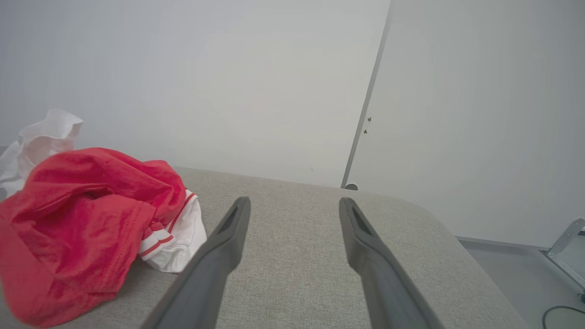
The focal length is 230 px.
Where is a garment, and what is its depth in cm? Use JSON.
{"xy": [82, 220], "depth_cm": 18.2}
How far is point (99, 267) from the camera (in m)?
0.18
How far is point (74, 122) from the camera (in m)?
0.23
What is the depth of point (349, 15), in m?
0.50
